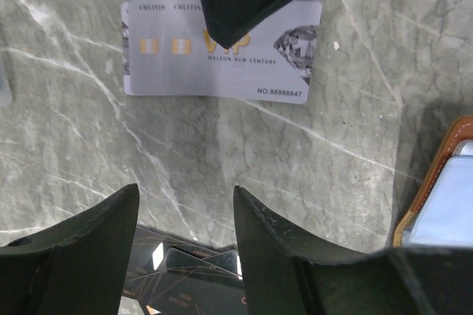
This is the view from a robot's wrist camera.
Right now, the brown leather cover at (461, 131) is 0.138 m from the gripper tips.
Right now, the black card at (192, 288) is 0.091 m from the gripper tips.
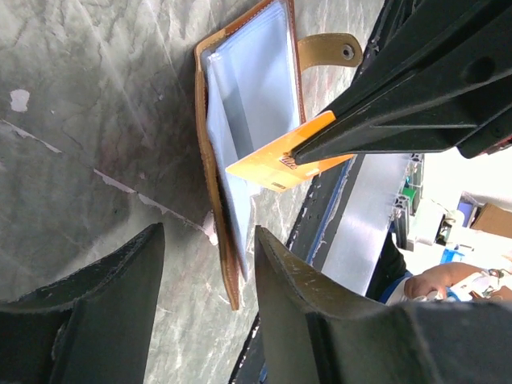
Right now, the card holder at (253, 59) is 0.099 m from the gripper tips.
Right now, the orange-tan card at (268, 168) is 0.051 m from the gripper tips.
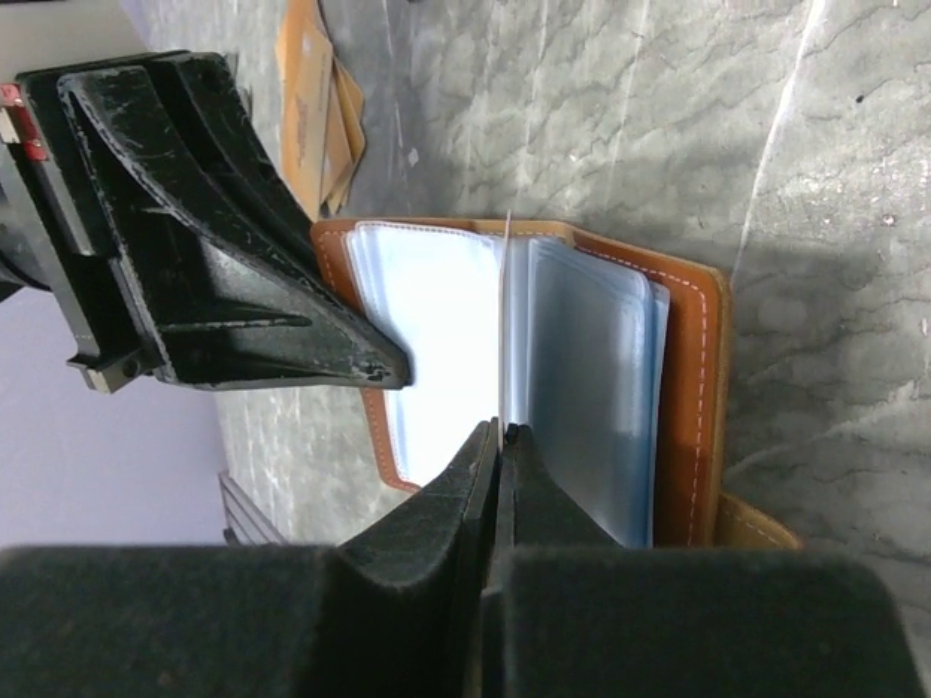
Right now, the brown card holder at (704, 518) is 0.049 m from the gripper tips.
